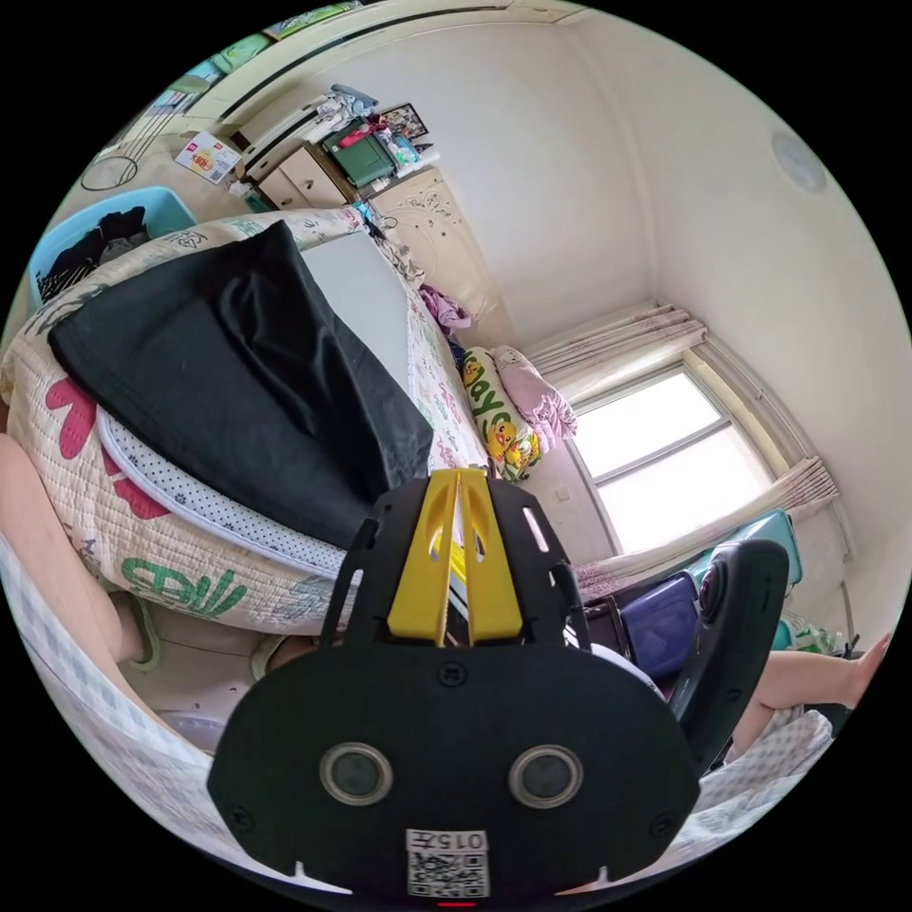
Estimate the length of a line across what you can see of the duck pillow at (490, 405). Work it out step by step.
Physical size ≈ 94.1 cm
Endpoints: (464, 358), (528, 472)
Apparent size = sqrt((528 - 464)^2 + (472 - 358)^2) = 131 px
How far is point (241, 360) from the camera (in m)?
0.21
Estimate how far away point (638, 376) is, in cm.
208.3
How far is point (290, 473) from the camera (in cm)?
23.7
